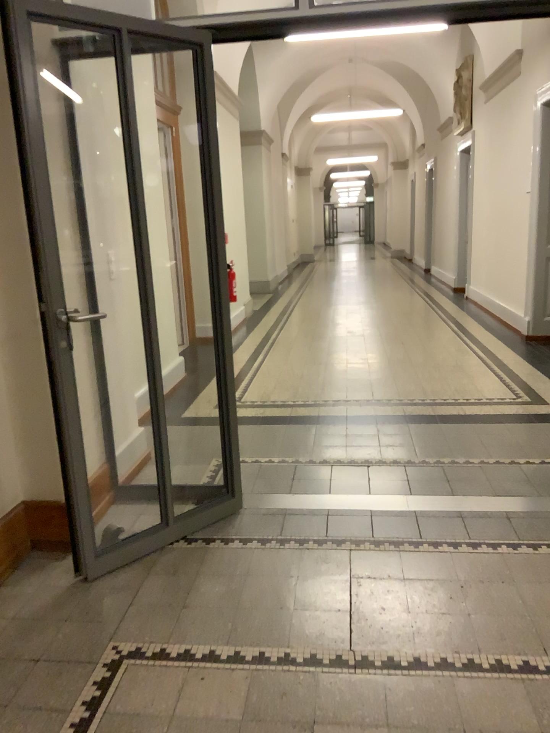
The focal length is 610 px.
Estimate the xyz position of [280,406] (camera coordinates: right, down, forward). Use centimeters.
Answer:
(5, 35, 448)

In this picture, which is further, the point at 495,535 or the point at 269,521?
the point at 269,521

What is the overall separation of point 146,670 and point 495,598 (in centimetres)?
121

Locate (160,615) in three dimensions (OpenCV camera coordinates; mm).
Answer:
(-398, 904, 2158)

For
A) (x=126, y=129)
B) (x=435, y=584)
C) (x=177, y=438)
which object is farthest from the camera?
(x=177, y=438)

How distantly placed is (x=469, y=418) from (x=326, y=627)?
7.87 feet

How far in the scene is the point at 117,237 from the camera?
3.28 m

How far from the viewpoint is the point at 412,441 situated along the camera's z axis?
3752mm

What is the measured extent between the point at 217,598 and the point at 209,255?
1407mm

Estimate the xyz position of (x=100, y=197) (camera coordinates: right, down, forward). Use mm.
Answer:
(-878, -814, 3107)

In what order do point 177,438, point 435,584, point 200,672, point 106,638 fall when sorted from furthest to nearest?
point 177,438
point 435,584
point 106,638
point 200,672

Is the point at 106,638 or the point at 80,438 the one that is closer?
the point at 106,638

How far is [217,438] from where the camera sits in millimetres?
3738

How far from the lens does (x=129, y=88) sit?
8.65 ft

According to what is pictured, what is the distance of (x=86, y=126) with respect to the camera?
308 cm

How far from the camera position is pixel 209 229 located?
2.67m

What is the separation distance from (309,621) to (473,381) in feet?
10.7

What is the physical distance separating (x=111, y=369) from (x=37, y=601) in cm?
120

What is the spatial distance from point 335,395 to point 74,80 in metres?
2.77

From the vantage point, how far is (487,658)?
1874mm

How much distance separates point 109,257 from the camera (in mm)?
3178

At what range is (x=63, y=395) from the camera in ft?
7.33
